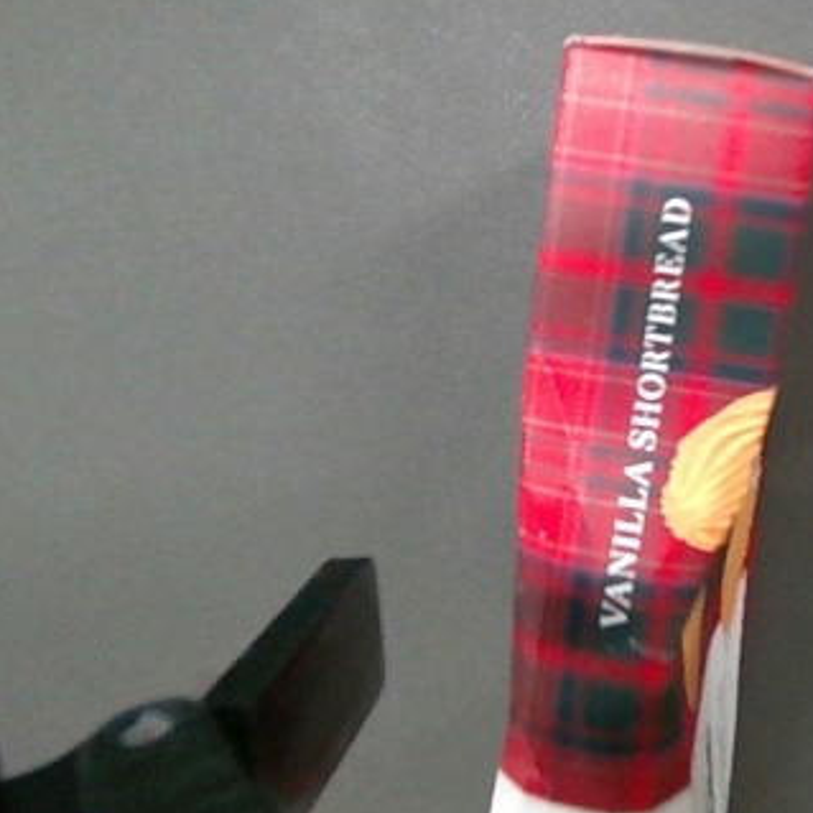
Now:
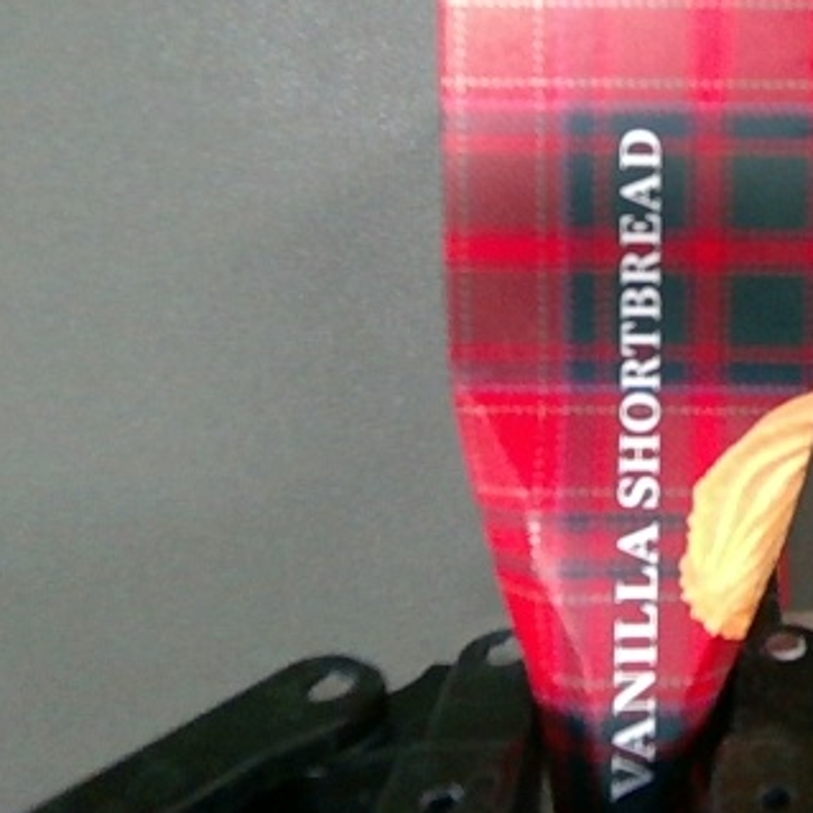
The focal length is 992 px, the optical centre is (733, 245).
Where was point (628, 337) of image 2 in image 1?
[649, 335]
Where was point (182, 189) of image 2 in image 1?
[289, 221]
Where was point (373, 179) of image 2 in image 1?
[442, 212]
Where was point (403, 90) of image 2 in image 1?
[467, 141]
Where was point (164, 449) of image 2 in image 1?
[274, 430]
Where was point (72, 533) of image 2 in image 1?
[201, 498]
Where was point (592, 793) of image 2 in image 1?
moved
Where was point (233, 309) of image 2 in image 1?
[330, 317]
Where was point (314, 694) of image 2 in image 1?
on the gripper
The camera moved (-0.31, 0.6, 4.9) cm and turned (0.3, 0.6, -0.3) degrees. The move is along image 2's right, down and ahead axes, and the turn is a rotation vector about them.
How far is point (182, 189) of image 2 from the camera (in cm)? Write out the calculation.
Match in image 1: (289, 221)
Lens distortion: small
Without the rotation = (289, 221) rotated by (-0.3, -0.6, 0.3) degrees = (277, 224)
Disparity in x = 277 - 182 = 95 px
Pixels from centre = 277 - 733 = -456 px
Depth = (focal length * move right - pixels from centre * move ahead) / disparity = (992 * (-0.31) - (-456) * 4.9) / 95 = (-307.52 - (-2234.4)) / 95 = 1926.88 / 95 = 20.3 cm
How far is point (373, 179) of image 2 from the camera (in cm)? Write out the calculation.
Match in image 1: (442, 212)
Lens distortion: small
Without the rotation = (442, 212) rotated by (-0.3, -0.6, 0.3) degrees = (431, 216)
Disparity in x = 431 - 373 = 58 px
Pixels from centre = 431 - 733 = -302 px
Depth = (focal length * move right - pixels from centre * move ahead) / disparity = (992 * (-0.31) - (-302) * 4.9) / 58 = (-307.52 - (-1479.8)) / 58 = 1172.28 / 58 = 20.2 cm
